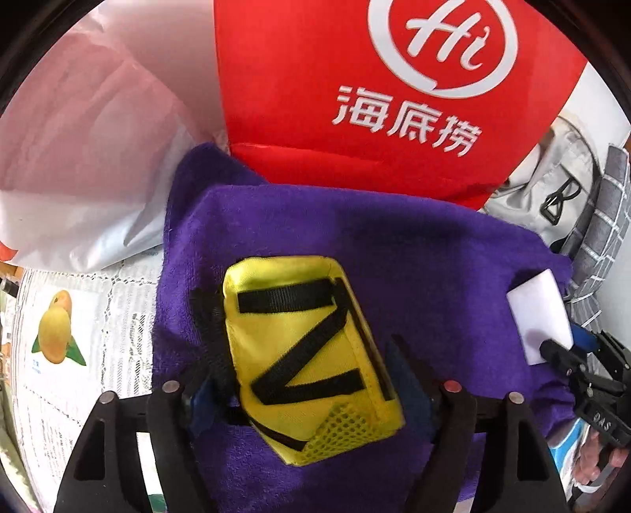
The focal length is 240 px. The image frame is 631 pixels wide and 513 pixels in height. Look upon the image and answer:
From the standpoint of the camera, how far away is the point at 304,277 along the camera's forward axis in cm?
12.4

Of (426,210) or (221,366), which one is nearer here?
(221,366)

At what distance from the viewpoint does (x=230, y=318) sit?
0.105m

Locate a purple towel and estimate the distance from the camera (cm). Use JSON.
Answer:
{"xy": [394, 245], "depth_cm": 17.1}

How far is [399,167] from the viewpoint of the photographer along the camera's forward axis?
14.8 cm

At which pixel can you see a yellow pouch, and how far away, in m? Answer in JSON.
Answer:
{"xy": [299, 355], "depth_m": 0.098}

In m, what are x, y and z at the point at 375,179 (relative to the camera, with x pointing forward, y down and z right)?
(0.160, -0.068, 0.046)

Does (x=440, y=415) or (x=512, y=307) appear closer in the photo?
(x=440, y=415)

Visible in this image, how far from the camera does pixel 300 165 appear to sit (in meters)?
0.154

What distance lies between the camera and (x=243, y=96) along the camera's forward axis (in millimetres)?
105

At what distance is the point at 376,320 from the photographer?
153mm

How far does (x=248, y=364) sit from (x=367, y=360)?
0.050m

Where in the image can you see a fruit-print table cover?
[55,331]

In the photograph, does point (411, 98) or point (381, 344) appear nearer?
point (411, 98)

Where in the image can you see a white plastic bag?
[86,158]

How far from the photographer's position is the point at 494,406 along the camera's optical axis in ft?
0.198

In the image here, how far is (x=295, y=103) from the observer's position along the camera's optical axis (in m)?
0.111

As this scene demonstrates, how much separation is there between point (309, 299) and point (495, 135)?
164 millimetres

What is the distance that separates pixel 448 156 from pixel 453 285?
0.329ft

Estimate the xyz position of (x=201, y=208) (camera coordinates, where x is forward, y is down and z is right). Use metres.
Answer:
(0.134, -0.040, -0.067)

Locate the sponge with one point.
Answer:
(537, 312)

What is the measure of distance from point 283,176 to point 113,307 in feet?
0.523

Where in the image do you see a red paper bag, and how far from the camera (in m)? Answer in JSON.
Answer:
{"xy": [355, 99], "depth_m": 0.105}
